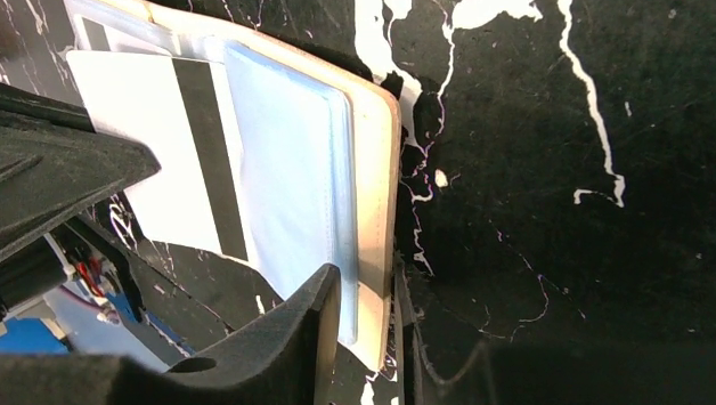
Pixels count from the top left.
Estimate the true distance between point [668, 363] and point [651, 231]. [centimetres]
7.3cm
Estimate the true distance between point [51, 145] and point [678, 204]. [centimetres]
18.2cm
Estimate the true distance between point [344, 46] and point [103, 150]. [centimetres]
10.1cm
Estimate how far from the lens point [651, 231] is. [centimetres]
9.4cm
